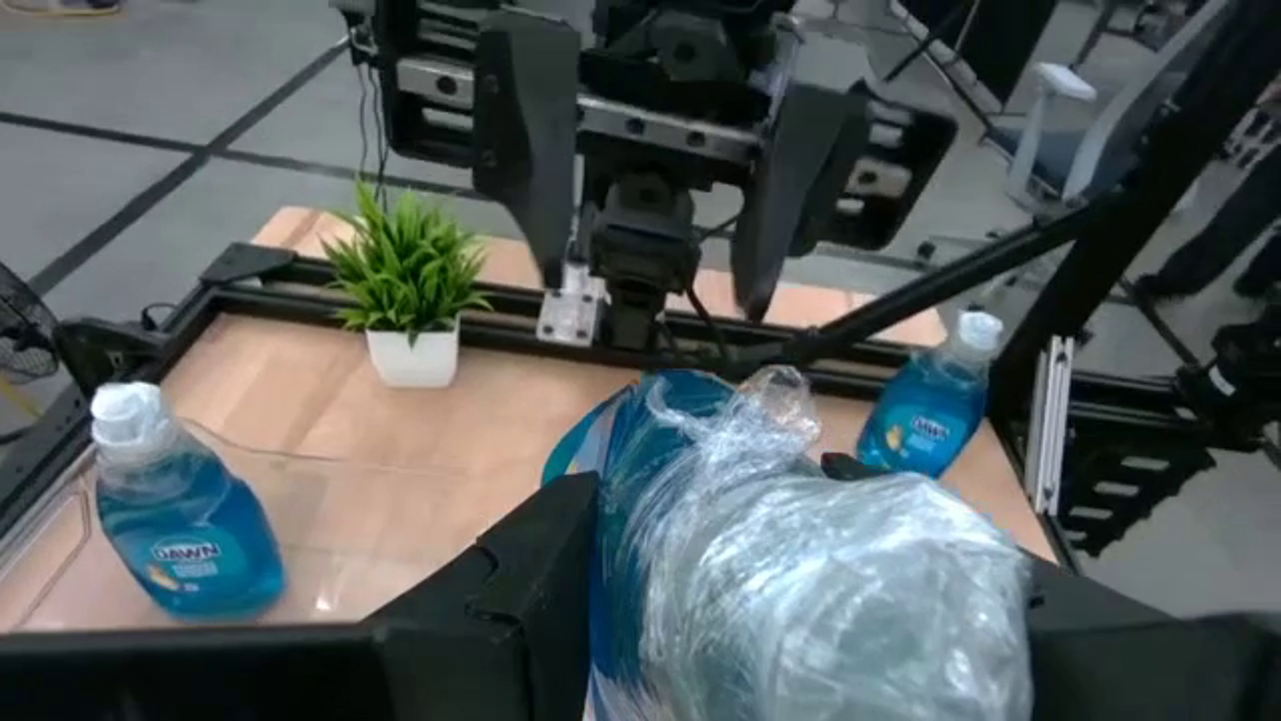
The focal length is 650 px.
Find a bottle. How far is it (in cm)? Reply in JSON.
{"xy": [181, 511], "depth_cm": 31.2}
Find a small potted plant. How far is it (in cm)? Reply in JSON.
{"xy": [407, 267], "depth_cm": 45.6}
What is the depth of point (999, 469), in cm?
57.5
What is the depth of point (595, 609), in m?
0.089
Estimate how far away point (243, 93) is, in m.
2.768
